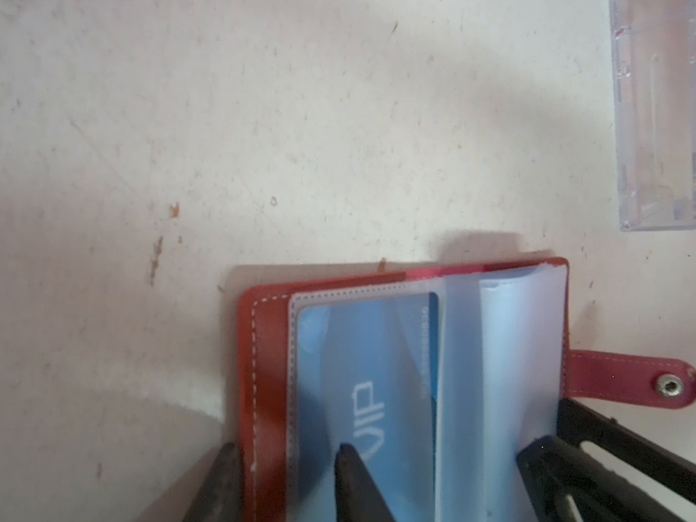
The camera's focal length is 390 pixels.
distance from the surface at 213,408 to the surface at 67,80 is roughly 2.9 inches
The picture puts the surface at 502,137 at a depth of 6.3 inches.
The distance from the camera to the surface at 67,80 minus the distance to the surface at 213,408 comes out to -1.0 inches.
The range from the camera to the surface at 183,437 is 3.5 inches.
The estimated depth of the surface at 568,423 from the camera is 6.8 inches.
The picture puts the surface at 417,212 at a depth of 5.1 inches.
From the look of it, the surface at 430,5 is 5.1 inches from the camera.
